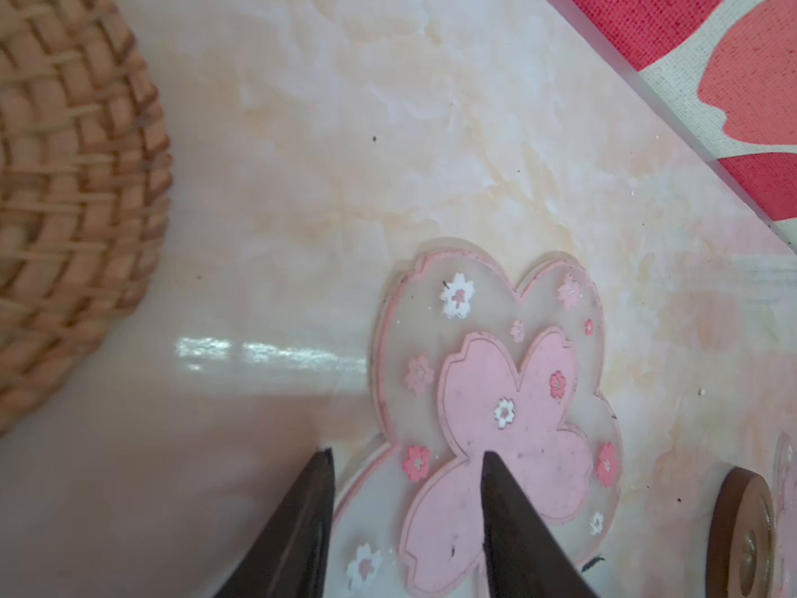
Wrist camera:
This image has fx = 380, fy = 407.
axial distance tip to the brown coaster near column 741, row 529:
8.6 centimetres
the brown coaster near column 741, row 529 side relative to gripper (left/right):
right
